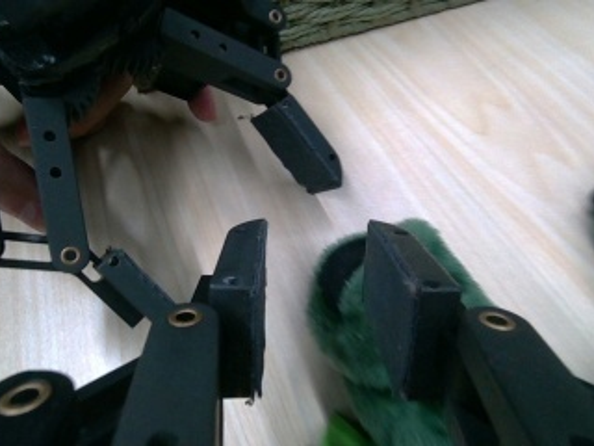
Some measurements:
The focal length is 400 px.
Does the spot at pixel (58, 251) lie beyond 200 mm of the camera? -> No.
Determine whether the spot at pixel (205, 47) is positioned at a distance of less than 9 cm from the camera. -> No.
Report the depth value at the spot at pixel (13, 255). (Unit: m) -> 0.163
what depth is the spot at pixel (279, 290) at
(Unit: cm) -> 15.5
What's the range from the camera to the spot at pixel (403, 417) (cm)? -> 10.0
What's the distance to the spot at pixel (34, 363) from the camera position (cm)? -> 14.1
